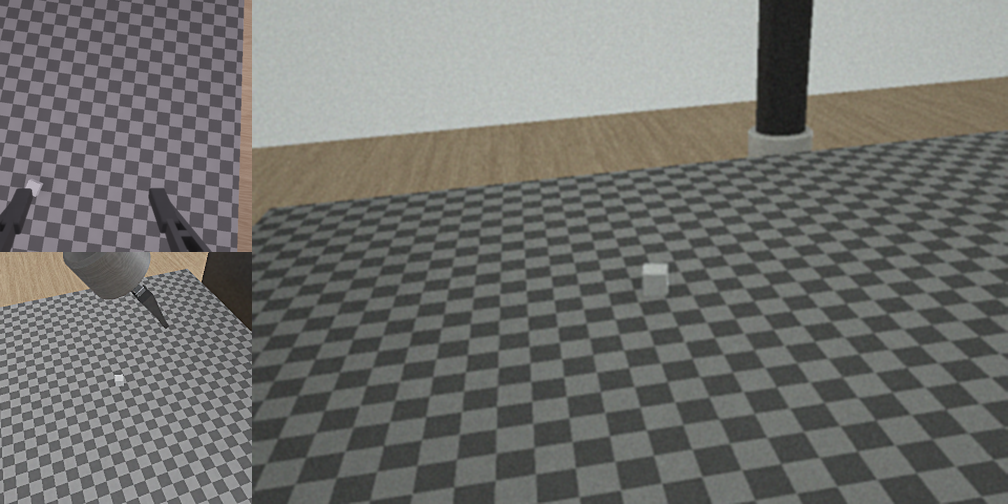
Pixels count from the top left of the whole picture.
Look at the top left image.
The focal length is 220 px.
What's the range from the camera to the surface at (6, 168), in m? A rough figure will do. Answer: about 0.35m
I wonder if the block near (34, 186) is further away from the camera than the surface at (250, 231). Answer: no
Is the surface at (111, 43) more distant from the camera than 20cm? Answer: yes
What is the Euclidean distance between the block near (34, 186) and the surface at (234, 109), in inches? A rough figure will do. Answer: about 15in
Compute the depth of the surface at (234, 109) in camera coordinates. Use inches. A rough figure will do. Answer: about 17in
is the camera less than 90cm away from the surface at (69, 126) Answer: yes
